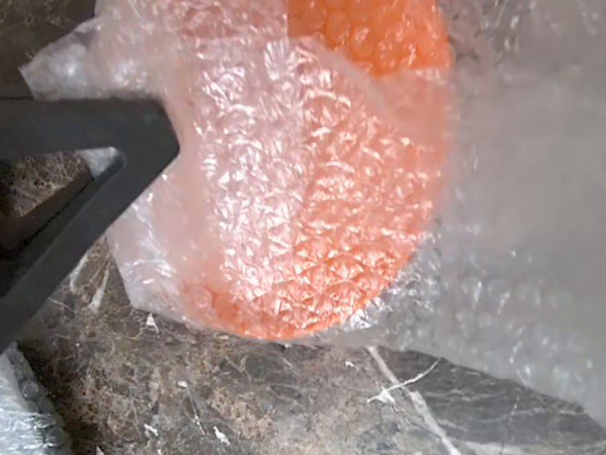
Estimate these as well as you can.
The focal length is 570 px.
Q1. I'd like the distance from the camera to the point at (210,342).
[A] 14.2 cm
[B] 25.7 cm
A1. B

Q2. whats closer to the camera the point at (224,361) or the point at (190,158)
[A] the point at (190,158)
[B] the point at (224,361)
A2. A

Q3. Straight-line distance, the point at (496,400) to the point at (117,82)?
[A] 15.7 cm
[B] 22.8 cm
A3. A

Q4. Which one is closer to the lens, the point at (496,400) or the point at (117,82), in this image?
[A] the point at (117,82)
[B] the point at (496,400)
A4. A

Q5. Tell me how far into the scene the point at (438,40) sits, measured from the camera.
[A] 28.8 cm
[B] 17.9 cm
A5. B

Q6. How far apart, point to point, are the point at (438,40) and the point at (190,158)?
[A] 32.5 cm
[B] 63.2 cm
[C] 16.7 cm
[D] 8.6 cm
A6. D

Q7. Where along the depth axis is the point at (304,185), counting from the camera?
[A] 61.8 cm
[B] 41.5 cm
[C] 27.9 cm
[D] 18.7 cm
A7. D

